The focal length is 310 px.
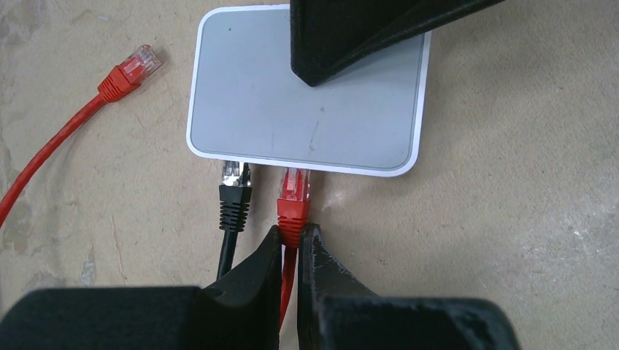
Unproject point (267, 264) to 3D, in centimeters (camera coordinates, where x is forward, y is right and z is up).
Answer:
(9.3, -1.4, -2.6)

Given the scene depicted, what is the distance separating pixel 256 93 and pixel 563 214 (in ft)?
0.446

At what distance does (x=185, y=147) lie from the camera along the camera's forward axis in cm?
17.6

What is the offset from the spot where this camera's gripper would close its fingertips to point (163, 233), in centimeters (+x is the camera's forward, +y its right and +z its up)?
(3.4, -8.0, -0.8)

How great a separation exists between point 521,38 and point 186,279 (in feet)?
0.666

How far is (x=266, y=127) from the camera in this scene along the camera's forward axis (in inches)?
5.21

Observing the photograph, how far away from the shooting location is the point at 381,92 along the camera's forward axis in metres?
0.120

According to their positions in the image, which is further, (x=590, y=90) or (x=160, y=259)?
(x=160, y=259)

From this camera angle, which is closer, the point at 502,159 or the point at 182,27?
the point at 502,159

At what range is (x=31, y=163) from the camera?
0.190 meters

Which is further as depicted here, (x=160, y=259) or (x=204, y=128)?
(x=160, y=259)

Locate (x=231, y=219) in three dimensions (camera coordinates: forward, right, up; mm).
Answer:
(146, -39, -19)

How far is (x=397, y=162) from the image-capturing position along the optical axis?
0.392 ft

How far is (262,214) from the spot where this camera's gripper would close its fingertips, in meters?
0.025

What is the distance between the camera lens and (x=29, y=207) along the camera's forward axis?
21.3 centimetres

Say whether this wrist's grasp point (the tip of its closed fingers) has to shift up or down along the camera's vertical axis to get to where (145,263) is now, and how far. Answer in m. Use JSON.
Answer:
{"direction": "down", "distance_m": 0.027}

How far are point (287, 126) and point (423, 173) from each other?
0.209 feet

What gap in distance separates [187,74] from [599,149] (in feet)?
0.640

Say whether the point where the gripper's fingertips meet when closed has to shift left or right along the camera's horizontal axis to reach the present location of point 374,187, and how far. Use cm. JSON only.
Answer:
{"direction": "right", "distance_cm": 3.6}

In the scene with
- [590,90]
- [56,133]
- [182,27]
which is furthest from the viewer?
[56,133]

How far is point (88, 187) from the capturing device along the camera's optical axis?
0.648 feet

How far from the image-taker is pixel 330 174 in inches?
6.01

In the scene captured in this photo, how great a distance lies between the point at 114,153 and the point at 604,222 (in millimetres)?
248

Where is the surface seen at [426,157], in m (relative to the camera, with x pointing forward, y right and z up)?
(0.140, 0.050, 0.009)

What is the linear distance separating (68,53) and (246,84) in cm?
14.8

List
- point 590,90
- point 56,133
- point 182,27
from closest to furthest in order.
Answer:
point 590,90 → point 182,27 → point 56,133

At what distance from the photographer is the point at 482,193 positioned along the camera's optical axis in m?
0.134
